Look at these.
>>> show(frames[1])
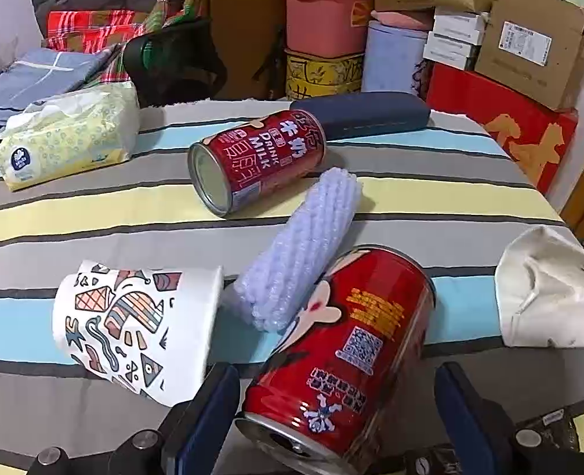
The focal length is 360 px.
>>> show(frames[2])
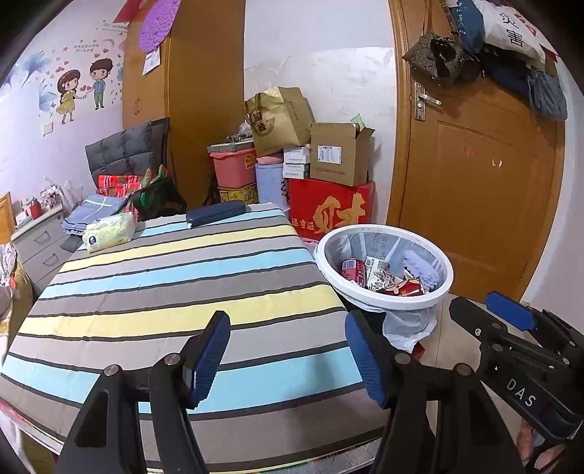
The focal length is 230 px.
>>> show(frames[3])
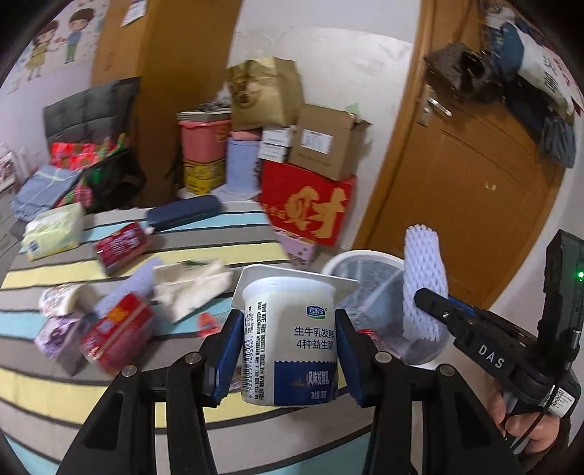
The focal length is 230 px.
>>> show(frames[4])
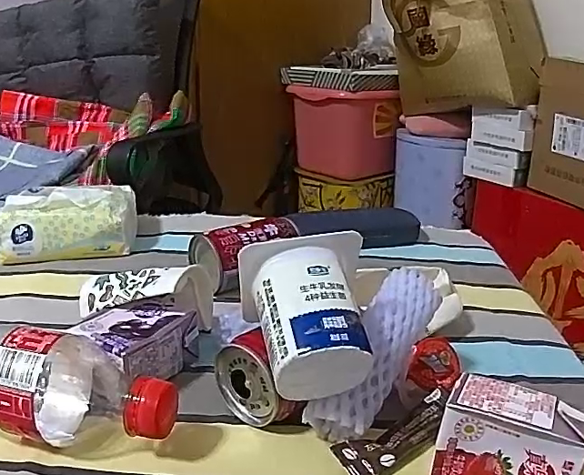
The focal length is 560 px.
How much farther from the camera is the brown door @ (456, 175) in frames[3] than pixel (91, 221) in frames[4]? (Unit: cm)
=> 19.1 cm
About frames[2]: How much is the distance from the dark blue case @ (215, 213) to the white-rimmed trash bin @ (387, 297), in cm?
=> Around 39.9 cm
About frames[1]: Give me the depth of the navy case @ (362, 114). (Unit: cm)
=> Around 31.0 cm
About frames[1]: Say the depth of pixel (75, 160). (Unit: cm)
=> Around 25.9 cm
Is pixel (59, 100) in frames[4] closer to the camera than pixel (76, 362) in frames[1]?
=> No
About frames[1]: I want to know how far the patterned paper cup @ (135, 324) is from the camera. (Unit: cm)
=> Around 13.2 cm
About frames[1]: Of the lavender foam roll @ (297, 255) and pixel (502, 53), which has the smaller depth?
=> The lavender foam roll @ (297, 255)
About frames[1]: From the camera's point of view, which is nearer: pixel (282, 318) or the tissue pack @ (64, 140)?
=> Pixel (282, 318)
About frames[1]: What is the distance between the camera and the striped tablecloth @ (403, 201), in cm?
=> Around 24.6 cm
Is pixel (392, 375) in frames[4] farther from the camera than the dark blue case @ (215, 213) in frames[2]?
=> No
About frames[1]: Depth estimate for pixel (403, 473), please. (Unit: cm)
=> Around 11.4 cm
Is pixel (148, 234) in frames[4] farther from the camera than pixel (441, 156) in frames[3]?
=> No
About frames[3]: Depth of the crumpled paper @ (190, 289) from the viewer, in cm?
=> Around 24.2 cm
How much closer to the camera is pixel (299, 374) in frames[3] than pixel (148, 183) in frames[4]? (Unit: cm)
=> 88.1 cm
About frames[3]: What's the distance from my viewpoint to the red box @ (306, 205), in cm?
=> Around 93.4 cm
